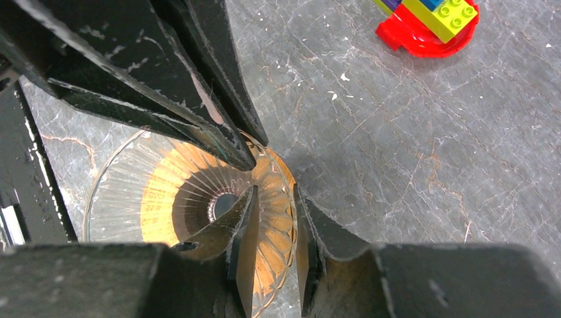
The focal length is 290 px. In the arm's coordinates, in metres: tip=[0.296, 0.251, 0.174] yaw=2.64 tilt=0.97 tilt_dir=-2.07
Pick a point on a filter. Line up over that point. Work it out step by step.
Filter: at (166, 188)
Spot straight below the gripper: (276, 190)
Offset right in the image ≈ -0.069 m
Offset up in the image ≈ 0.001 m
Image right, in the arm's axes = (cos(yaw), sin(yaw)) = (cos(2.64), sin(2.64)) = (-0.877, 0.481)
Image up, in the arm's axes = (-sin(yaw), cos(yaw)) = (-0.481, -0.877)
Move = offset right · image right + offset up · image up = -0.069 · (-0.877, 0.481) + 0.001 · (-0.481, -0.877) = (0.060, -0.034) m
Target = tip + move = (0.296, 0.251) + (0.060, -0.034) = (0.356, 0.217) m
Distance to move = √(0.060² + (-0.034)²) = 0.069 m
Already lined up (within 0.02 m)? 0.069 ≥ 0.02, so no
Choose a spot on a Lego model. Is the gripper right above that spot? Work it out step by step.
Lego model: at (429, 26)
Spot straight below the gripper: (276, 190)
Offset right in the image ≈ 0.157 m
Offset up in the image ≈ 0.166 m
Image right, in the arm's axes = (cos(yaw), sin(yaw)) = (cos(2.64), sin(2.64)) = (-0.877, 0.481)
Image up, in the arm's axes = (-sin(yaw), cos(yaw)) = (-0.481, -0.877)
Move = offset right · image right + offset up · image up = 0.157 · (-0.877, 0.481) + 0.166 · (-0.481, -0.877) = (-0.218, -0.070) m
Target = tip + move = (0.296, 0.251) + (-0.218, -0.070) = (0.078, 0.181) m
Distance to move = √((-0.218)² + (-0.070)²) = 0.229 m
Lined up (within 0.02 m)? 0.229 ≥ 0.02, so no
